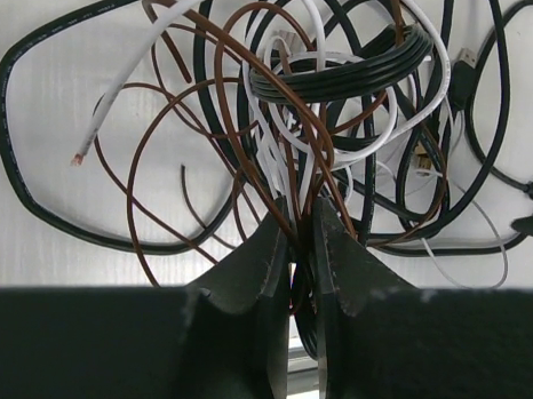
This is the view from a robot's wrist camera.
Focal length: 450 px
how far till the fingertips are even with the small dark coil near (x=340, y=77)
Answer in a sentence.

The small dark coil near (x=340, y=77) lies ahead of the gripper tips, along the gripper axis, by 1.3 cm.

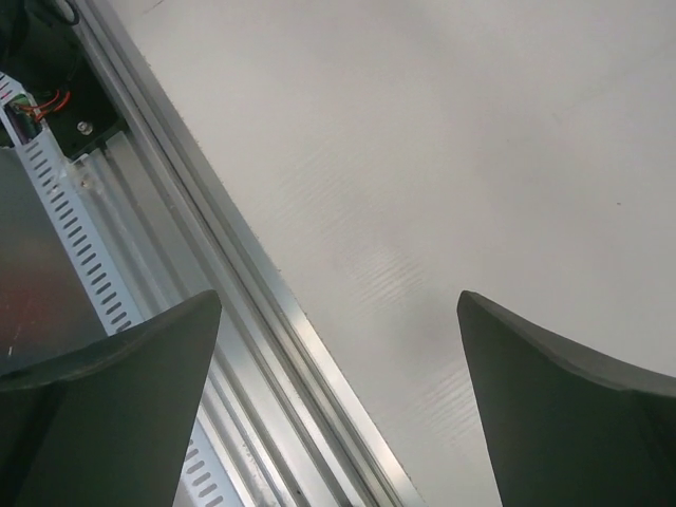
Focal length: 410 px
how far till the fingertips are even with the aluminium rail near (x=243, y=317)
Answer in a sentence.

The aluminium rail near (x=243, y=317) lies ahead of the gripper tips, along the gripper axis, by 10.8 cm.

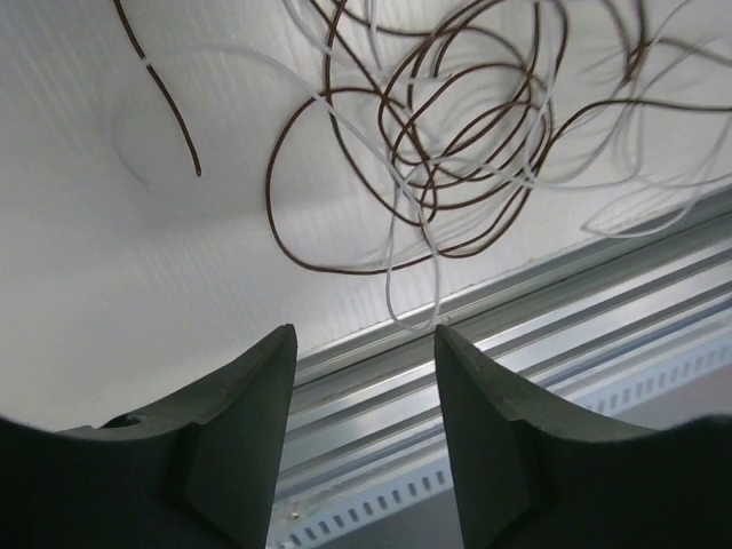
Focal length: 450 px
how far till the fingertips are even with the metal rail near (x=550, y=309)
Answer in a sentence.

The metal rail near (x=550, y=309) lies ahead of the gripper tips, along the gripper axis, by 7.9 cm.

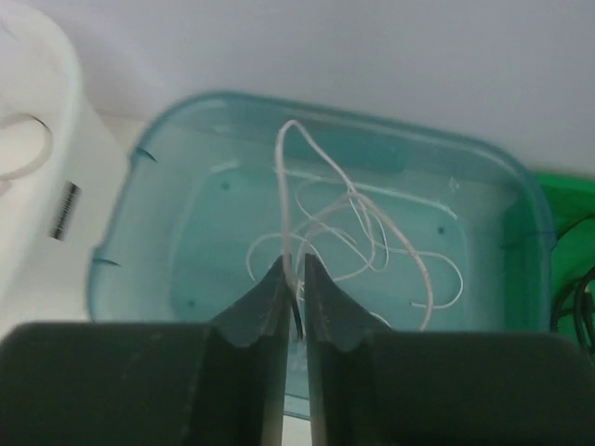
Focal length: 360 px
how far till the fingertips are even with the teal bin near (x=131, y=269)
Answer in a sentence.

The teal bin near (x=131, y=269) lies ahead of the gripper tips, along the gripper axis, by 8.7 cm.

